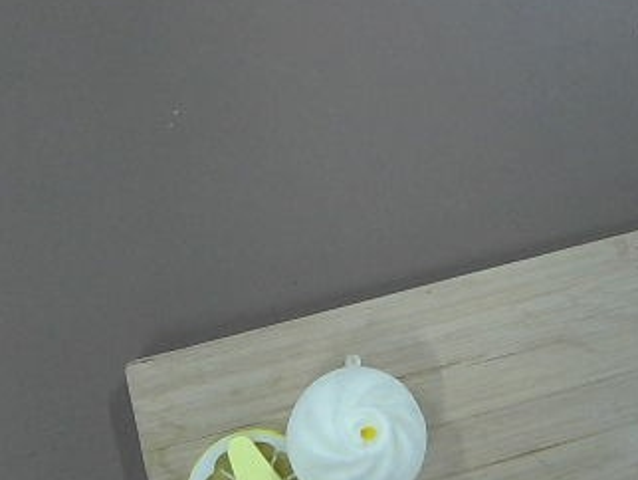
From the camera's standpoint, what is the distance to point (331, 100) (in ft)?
1.53

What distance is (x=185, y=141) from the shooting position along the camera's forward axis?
1.505ft

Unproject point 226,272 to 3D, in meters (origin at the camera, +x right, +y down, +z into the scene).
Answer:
(-0.044, 0.015, 0.445)

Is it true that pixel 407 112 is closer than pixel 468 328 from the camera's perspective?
No

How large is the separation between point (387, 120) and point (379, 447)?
170 millimetres

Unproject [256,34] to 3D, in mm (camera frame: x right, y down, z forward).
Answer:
(-32, -105, 473)

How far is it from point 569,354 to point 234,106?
204mm

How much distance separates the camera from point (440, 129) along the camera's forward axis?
466mm

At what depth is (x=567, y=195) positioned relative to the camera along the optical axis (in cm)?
46.1

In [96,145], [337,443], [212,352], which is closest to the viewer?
[337,443]

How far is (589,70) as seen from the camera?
18.76 inches

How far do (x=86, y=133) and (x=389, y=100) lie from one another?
0.15m

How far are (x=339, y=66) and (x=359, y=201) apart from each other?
2.85 inches

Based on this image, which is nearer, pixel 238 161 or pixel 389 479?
pixel 389 479

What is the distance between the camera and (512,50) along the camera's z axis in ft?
1.57

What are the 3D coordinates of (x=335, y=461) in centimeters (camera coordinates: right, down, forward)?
(0.7, 9.0, 37.9)

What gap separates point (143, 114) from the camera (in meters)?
0.46

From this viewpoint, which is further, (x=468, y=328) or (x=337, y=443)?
(x=468, y=328)

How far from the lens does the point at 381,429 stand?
37.9 cm

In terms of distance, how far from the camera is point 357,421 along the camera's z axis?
380mm

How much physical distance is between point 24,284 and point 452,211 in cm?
20.7

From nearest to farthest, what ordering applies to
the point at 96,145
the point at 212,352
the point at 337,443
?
the point at 337,443
the point at 212,352
the point at 96,145

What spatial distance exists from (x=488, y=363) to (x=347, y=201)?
10.4 centimetres
